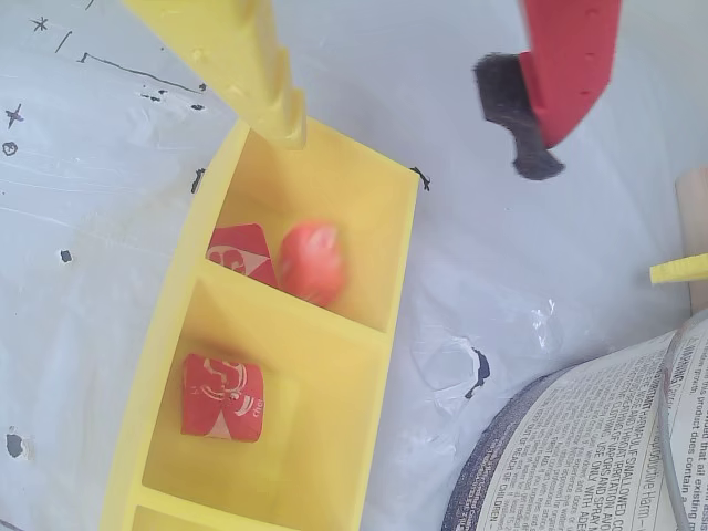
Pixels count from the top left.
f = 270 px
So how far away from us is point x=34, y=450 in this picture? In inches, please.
Depth: 4.3 in.
